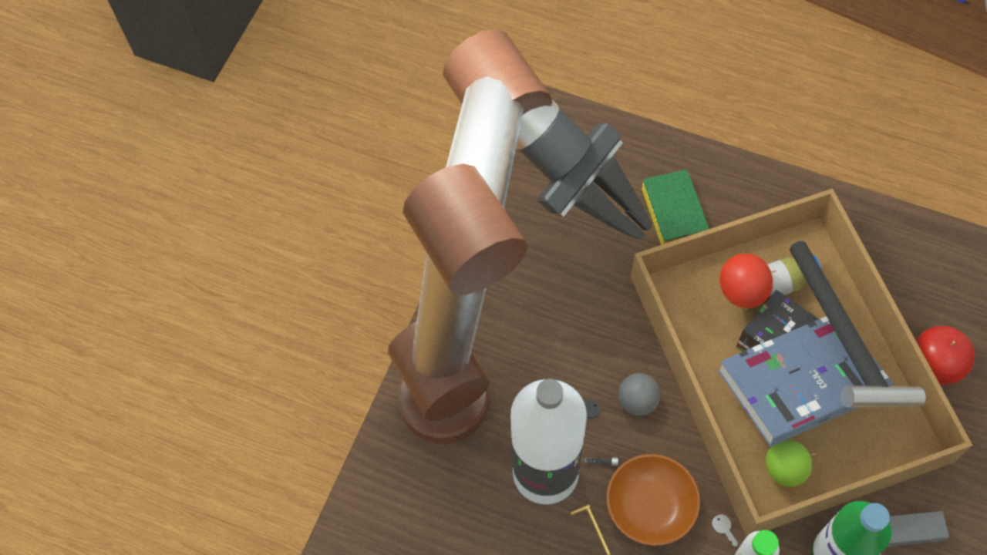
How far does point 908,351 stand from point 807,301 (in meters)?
0.158

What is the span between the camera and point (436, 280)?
131.5cm

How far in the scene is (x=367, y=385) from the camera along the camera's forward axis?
105.62 inches

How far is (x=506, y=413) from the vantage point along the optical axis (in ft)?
5.465

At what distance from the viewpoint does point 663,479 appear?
1.614 meters

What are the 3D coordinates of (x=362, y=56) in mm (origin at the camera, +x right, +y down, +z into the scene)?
(-330, -555, 3061)

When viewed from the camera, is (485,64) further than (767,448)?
No

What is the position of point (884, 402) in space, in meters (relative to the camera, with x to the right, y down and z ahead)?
(0.486, 0.156, 1.515)

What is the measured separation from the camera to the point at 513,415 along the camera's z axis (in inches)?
55.70

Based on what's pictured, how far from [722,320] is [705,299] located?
39mm

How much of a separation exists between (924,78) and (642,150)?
4.765 feet

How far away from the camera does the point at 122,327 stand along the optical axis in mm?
2757

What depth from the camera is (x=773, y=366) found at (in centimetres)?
159.5

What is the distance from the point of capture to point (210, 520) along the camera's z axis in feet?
8.401

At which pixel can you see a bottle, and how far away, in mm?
[855,531], 1422 mm

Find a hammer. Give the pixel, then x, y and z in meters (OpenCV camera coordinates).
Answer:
[853, 344], at (0.465, 0.087, 1.571)

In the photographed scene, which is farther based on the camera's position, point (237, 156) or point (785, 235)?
point (237, 156)

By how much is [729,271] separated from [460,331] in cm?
42.3

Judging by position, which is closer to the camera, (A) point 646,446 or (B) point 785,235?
(A) point 646,446
